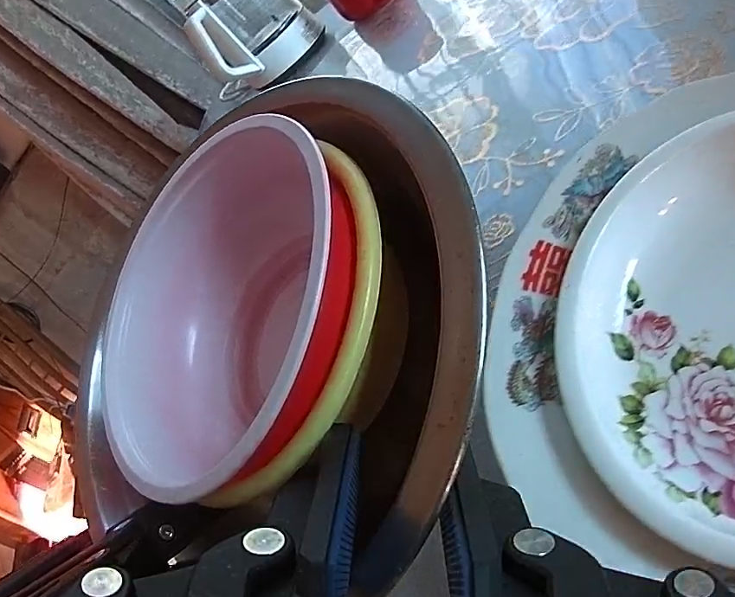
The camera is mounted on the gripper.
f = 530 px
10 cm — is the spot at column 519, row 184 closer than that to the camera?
No.
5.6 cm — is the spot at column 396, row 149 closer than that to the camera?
No.
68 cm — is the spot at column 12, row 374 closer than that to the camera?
No.
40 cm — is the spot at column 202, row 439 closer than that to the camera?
Yes.
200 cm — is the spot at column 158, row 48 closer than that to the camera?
Yes.
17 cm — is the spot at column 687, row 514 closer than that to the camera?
Yes.
